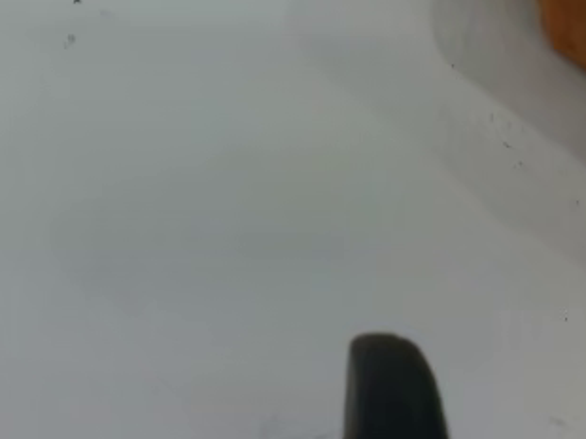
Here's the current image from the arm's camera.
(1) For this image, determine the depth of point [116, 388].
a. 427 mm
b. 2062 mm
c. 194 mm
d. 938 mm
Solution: a
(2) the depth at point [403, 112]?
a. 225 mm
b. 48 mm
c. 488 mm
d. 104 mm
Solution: c
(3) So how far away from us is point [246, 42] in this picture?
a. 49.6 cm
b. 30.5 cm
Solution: a
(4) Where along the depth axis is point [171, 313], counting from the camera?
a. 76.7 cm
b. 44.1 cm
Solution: b
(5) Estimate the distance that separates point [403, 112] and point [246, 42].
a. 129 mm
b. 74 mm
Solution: b
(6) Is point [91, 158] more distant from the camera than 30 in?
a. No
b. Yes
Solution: a
